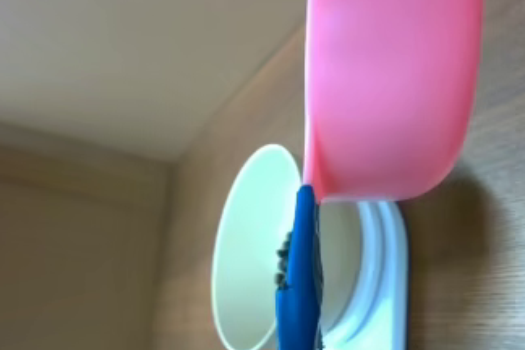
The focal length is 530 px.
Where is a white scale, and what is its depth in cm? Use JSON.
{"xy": [363, 341], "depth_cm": 40.0}
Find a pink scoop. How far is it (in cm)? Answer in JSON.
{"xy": [392, 59], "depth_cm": 11.4}
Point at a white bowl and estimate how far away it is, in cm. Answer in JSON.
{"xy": [255, 226], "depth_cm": 49.2}
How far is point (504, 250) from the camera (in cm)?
32.6
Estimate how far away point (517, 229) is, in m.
0.320
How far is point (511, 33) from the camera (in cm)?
34.7
